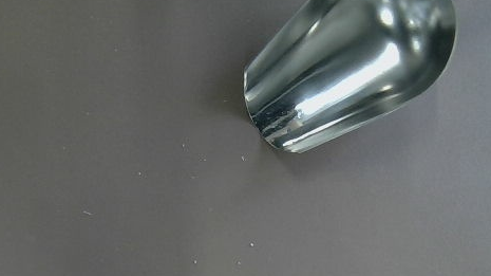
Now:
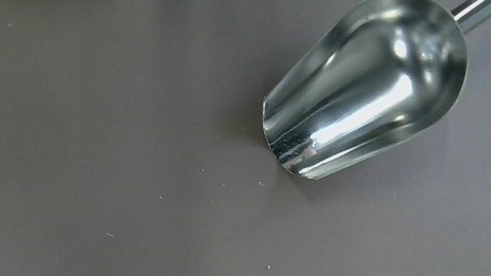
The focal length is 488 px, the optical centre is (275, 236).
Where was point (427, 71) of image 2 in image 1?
[415, 39]
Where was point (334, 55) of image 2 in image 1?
[317, 23]
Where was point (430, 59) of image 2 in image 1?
[418, 27]
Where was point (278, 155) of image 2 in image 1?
[261, 129]
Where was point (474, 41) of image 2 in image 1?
[464, 7]
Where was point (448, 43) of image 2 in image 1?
[436, 9]
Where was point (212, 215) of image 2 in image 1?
[193, 191]
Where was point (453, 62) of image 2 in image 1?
[442, 30]
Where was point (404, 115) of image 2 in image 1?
[392, 85]
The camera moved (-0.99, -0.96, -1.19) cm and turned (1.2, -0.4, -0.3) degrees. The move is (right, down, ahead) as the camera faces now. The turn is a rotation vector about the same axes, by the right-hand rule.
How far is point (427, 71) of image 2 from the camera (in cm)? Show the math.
Match in image 1: (415, 39)
Lens distortion: small
Corrected for the turn = (415, 39) rotated by (-1.2, 0.4, 0.3) degrees = (419, 51)
Shift in y = 51 − 71 = -20 px
Pixels from centre = 51 − 236 = -185 px
Depth = (focal length × move down − pixels from centre × move ahead) / shift = (488 × (-0.96) − (-185) × (-1.19)) / (-20) = (-468.48 − 220.15) / (-20) = -688.63 / (-20) = 34.4 cm
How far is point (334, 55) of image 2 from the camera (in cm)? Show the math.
Match in image 1: (317, 23)
Lens distortion: small
Corrected for the turn = (317, 23) rotated by (-1.2, 0.4, 0.3) degrees = (321, 35)
Shift in y = 35 − 55 = -20 px
Pixels from centre = 35 − 236 = -201 px
Depth = (focal length × move down − pixels from centre × move ahead) / shift = (488 × (-0.96) − (-201) × (-1.19)) / (-20) = (-468.48 − 239.19) / (-20) = -707.67 / (-20) = 35.4 cm
